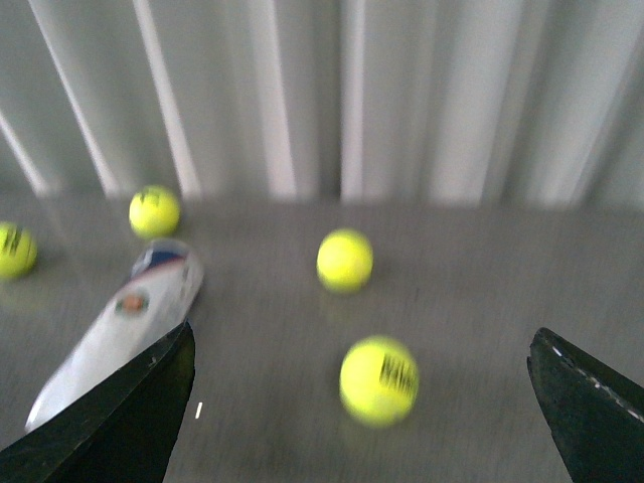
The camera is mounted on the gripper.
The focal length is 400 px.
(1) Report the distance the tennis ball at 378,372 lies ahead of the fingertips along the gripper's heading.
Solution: 15.5 centimetres
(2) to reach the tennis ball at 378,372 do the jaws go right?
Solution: yes
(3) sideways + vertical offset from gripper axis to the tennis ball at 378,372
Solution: right: 3.7 centimetres / down: 18.3 centimetres
